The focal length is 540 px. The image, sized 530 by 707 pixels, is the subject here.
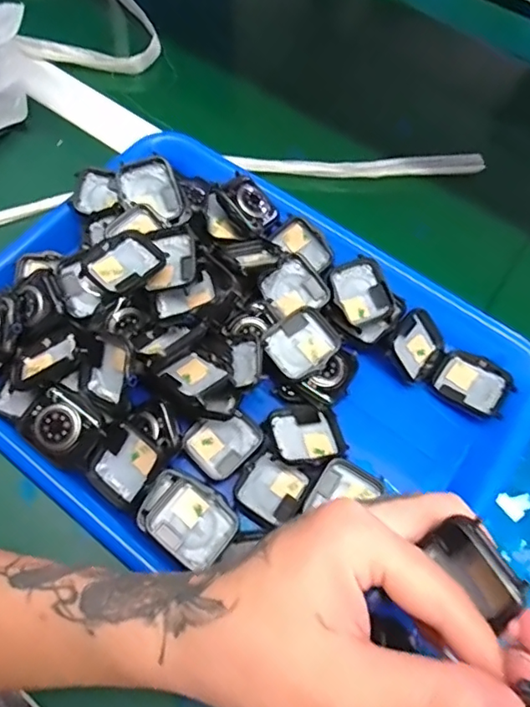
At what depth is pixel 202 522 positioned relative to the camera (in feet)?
0.969

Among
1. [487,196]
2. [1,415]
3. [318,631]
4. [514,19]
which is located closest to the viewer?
[318,631]

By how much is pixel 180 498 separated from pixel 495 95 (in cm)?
98.5

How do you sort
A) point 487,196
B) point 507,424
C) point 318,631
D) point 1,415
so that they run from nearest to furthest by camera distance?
point 318,631, point 1,415, point 507,424, point 487,196

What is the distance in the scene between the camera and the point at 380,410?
1.151 ft

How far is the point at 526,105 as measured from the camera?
3.073 feet

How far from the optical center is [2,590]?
0.722 ft

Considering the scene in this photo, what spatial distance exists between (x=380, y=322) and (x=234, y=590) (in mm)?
211

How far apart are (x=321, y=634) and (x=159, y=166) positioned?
11.26 inches

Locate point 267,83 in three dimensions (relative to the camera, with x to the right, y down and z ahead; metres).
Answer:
(0.010, -0.933, 1.816)

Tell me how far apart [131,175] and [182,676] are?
0.283m

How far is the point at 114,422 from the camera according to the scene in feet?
0.985

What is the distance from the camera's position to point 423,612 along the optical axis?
189mm

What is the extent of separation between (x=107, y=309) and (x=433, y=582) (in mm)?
216

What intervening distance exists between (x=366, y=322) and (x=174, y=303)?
0.126 meters

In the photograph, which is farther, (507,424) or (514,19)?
(514,19)

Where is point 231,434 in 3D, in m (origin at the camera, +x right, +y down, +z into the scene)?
(-0.021, 0.050, 0.332)

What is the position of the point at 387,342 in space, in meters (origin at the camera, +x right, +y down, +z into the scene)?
(0.077, -0.007, 0.341)

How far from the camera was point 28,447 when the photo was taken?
295 mm

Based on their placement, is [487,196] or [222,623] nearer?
[222,623]

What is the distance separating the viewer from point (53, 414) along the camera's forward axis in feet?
0.954

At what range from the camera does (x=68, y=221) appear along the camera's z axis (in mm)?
363

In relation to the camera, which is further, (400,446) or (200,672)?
(400,446)
